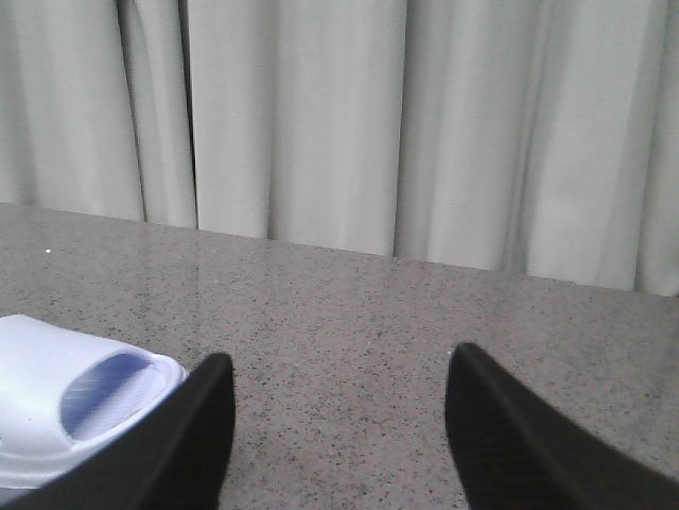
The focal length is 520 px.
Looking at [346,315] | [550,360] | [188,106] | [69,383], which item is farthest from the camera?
[188,106]

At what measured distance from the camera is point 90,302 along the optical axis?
51.0 centimetres

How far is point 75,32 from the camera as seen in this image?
2.081ft

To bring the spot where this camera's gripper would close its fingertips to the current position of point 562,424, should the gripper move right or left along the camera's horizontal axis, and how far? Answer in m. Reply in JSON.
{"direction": "right", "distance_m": 0.033}

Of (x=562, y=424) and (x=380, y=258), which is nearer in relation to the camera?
(x=562, y=424)

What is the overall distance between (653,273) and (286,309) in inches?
18.02

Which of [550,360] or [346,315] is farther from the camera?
[346,315]

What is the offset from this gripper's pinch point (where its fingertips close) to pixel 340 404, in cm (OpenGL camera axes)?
(-0.3, -9.2, -28.5)

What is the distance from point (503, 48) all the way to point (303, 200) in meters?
0.30

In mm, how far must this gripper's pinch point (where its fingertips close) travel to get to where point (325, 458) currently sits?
260

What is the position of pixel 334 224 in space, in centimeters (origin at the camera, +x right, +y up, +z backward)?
(-1.2, 2.5, -68.0)

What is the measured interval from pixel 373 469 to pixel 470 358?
0.897 ft

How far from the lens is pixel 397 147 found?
632 millimetres

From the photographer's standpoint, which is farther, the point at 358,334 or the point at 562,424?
the point at 358,334

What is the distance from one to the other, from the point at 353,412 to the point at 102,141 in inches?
19.68

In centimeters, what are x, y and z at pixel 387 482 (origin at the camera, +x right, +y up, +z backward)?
(2.8, -15.4, -33.7)

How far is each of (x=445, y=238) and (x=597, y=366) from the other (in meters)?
0.24

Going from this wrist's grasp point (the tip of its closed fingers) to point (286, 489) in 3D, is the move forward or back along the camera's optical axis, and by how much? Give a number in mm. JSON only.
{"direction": "forward", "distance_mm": 208}

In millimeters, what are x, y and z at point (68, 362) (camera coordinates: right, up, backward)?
(-147, -63, -280)

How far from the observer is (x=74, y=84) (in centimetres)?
66.1

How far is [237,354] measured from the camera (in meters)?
0.45

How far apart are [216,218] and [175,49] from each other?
0.21 m

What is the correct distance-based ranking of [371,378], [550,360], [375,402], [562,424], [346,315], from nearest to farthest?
[562,424] → [375,402] → [371,378] → [550,360] → [346,315]

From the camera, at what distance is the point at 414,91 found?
61.7 centimetres

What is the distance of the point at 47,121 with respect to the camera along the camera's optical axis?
2.302ft

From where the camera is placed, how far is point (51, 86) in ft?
2.24

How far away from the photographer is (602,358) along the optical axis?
0.49 m
